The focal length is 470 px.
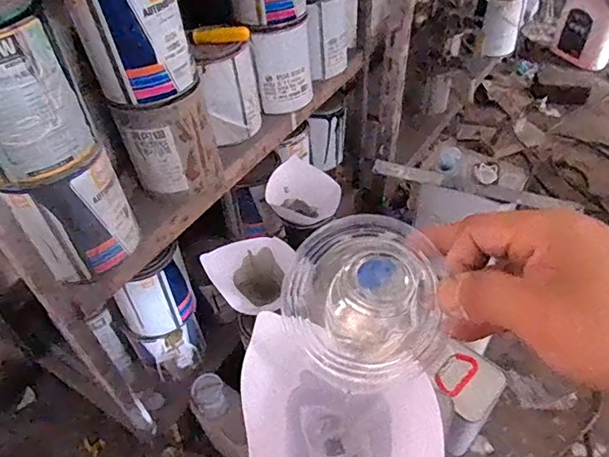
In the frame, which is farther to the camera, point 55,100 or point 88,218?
point 88,218

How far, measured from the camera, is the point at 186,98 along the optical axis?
1.742 feet

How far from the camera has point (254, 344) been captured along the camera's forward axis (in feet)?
0.97

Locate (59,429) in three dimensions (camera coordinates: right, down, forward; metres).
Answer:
(-0.460, 0.377, 0.884)

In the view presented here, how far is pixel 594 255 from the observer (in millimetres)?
192

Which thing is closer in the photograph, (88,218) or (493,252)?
(493,252)

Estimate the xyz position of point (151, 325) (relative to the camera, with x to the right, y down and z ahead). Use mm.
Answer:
(-226, 142, 693)

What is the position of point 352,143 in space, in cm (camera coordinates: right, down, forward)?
(10.9, -19.2, 106.1)

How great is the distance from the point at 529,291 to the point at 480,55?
4.954ft

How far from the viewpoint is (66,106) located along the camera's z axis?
406 mm

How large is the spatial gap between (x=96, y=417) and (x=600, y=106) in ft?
5.57

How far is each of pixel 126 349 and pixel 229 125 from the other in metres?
0.42

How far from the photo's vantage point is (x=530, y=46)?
1929 mm

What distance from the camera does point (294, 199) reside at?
754 mm

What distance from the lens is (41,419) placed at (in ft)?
2.91

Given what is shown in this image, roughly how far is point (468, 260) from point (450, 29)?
4.516 ft

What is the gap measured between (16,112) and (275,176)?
419 mm

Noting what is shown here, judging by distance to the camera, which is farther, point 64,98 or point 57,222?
point 57,222

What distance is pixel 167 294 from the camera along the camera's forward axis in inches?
26.12

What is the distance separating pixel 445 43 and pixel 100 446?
131.0 centimetres

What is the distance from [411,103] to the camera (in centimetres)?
134.8

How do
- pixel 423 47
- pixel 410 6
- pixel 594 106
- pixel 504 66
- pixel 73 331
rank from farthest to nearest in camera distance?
1. pixel 504 66
2. pixel 594 106
3. pixel 423 47
4. pixel 410 6
5. pixel 73 331

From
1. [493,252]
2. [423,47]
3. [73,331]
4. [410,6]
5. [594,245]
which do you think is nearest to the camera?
[594,245]
